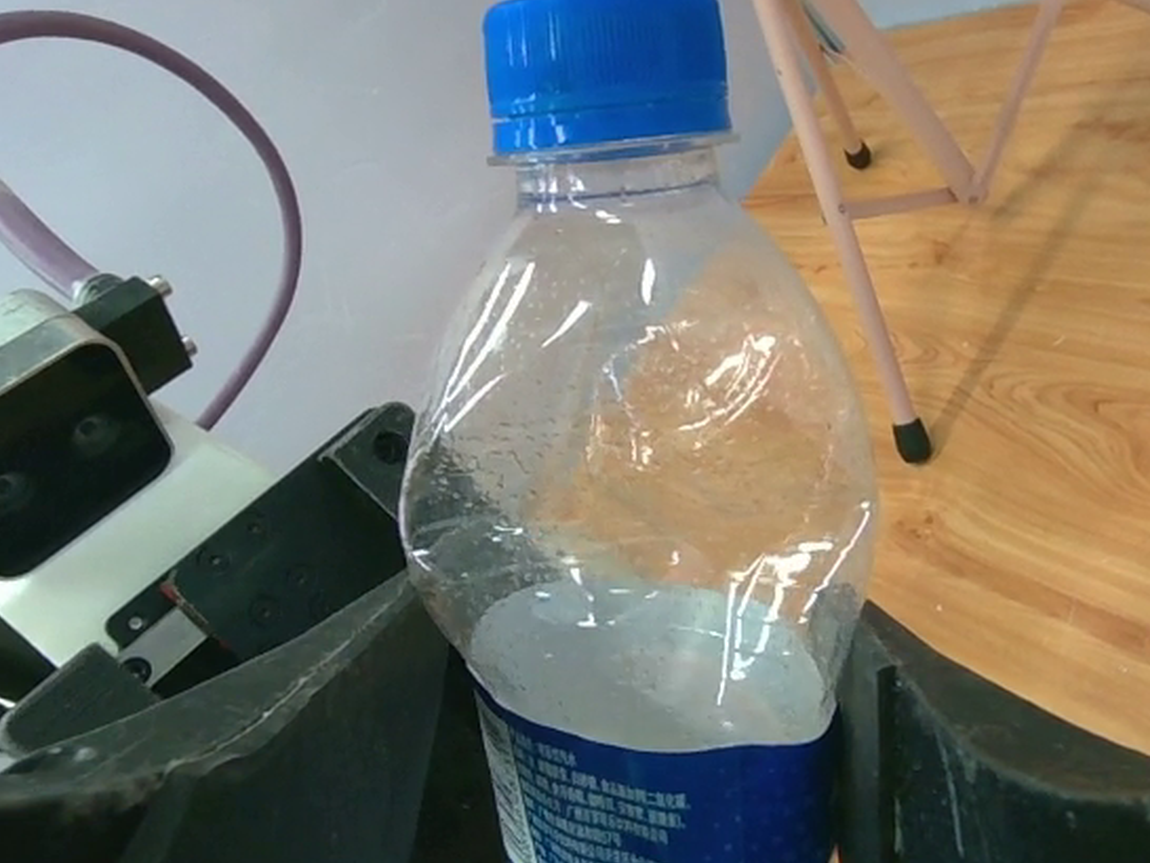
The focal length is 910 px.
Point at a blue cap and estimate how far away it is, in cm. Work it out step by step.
Position in the image: (609, 72)
Endpoints: (488, 76), (723, 51)
Span in pixels = √((723 − 488)² + (76 − 51)²) = 236 px
Actual span ≈ 2.7 cm
Depth = focal length × actual span ÷ span in pixels = 910 × 2.7 ÷ 236 = 10.4 cm
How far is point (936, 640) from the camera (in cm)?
48.1
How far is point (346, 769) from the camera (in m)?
0.104
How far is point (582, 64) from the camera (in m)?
0.097
